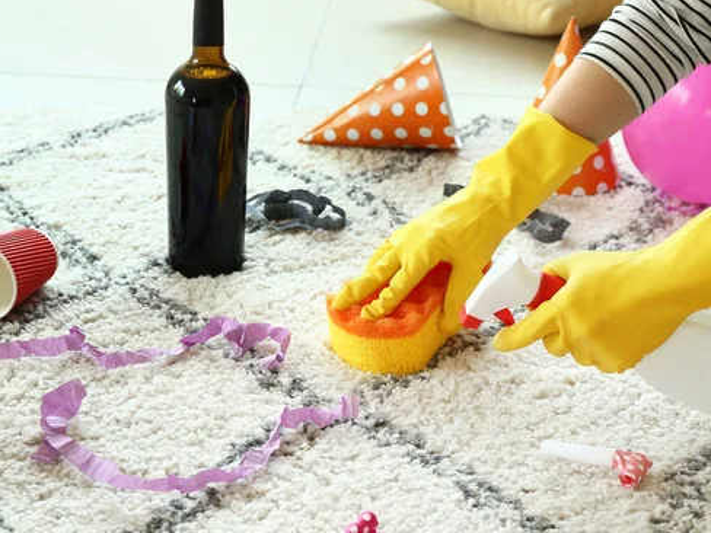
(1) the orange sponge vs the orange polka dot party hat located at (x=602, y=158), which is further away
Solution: orange polka dot party hat
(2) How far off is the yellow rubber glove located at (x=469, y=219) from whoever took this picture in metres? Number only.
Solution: 1.46
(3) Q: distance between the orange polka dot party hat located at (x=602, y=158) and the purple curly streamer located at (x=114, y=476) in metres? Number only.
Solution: 0.71
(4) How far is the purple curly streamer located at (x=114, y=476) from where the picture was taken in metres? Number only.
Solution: 1.30
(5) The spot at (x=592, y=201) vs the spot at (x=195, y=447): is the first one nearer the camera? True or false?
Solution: False.
